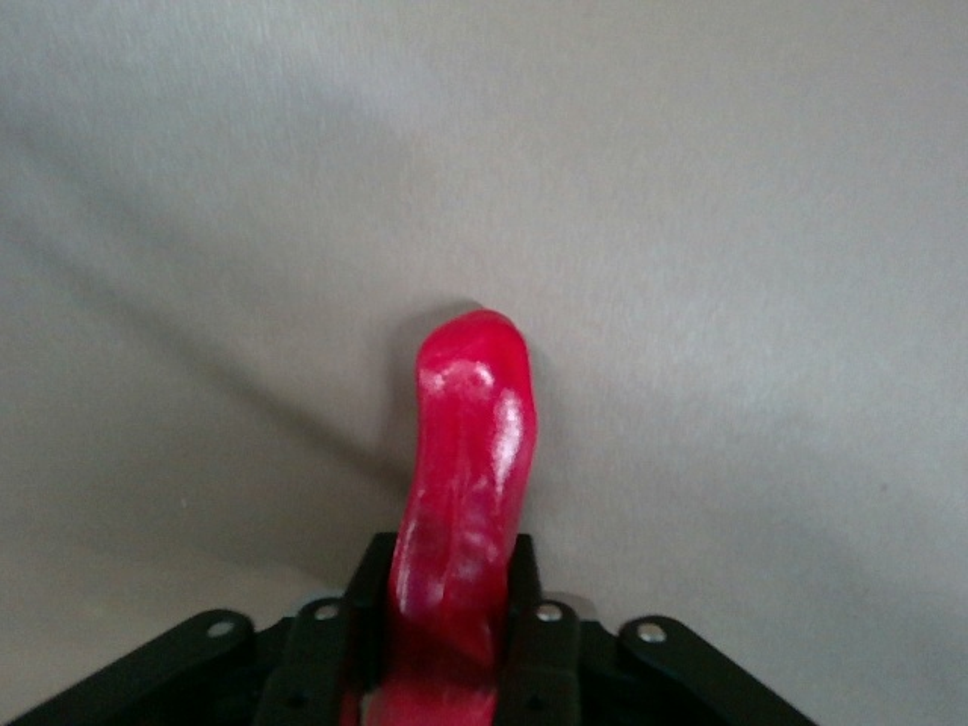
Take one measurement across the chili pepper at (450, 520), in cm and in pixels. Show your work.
Real size ≈ 2.6 cm
Opposite edges: (404, 514), (517, 530)
Apparent size = √((517 − 404)² + (530 − 514)²) = 114 px
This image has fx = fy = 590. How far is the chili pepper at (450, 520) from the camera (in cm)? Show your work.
Depth = focal length × real size ÷ apparent size = 590 × 2.6 ÷ 114 = 13.5 cm
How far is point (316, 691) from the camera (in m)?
0.09
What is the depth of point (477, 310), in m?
0.14
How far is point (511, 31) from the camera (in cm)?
13.2
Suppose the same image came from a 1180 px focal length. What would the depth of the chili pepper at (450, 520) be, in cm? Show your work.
Depth = focal length × real size ÷ apparent size = 1180 × 2.6 ÷ 114 = 26.9 cm
